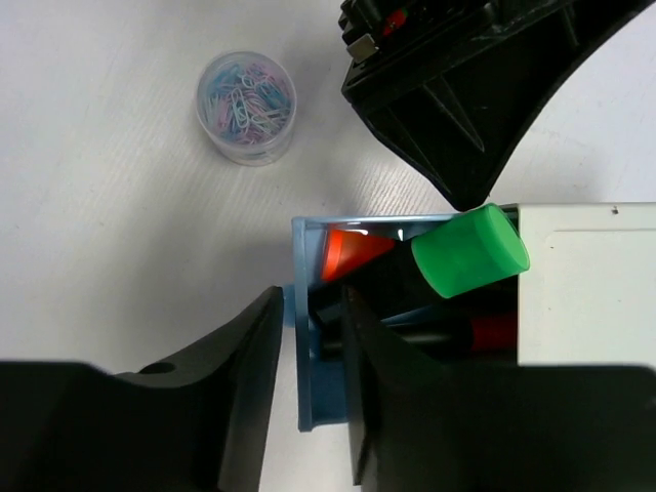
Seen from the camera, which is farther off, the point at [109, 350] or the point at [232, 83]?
The point at [109, 350] is further away.
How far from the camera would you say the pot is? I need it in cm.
Looks like 24.1 centimeters.
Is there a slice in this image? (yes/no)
No
